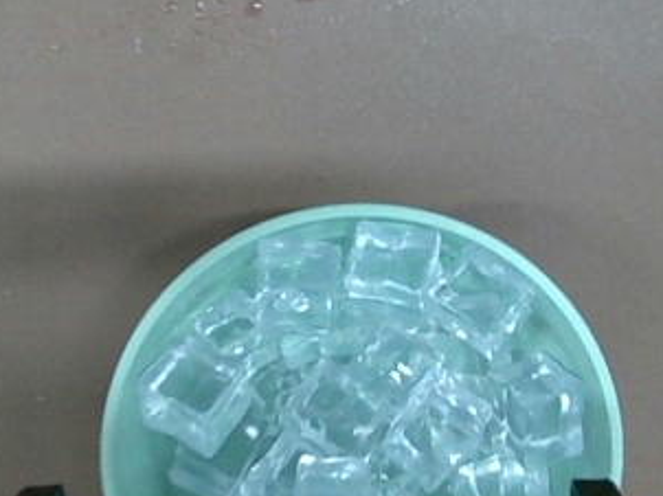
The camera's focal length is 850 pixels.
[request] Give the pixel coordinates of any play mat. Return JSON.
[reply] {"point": null}
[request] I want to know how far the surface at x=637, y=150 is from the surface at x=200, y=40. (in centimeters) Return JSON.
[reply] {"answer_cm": 14.0}
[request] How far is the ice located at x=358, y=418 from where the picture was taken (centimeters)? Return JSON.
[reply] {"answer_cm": 24.2}
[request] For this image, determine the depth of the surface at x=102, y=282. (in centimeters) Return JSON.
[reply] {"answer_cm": 27.3}
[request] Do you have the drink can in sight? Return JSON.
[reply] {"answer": false}
